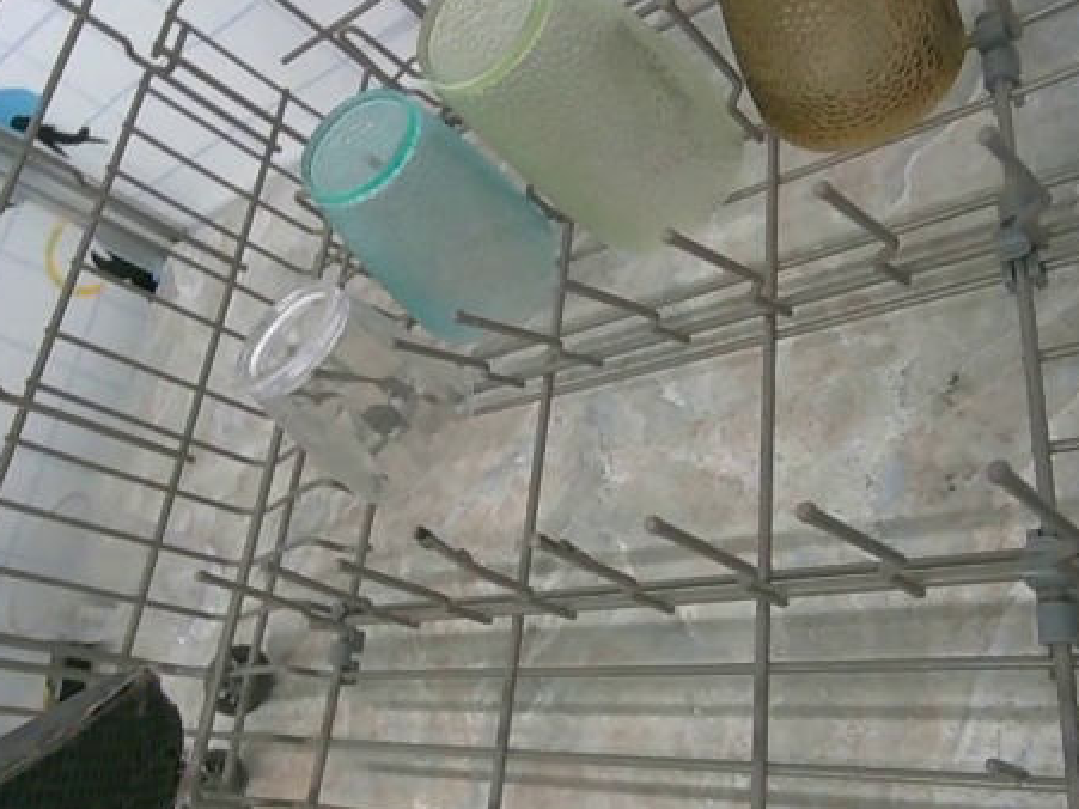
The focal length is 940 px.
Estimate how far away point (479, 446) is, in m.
0.472
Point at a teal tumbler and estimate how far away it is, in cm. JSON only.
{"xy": [450, 238], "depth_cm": 37.7}
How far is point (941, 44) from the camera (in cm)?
29.5
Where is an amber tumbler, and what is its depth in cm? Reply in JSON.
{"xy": [840, 10], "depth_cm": 27.2}
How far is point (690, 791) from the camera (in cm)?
32.4
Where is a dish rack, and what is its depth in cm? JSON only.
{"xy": [527, 781], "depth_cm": 36.9}
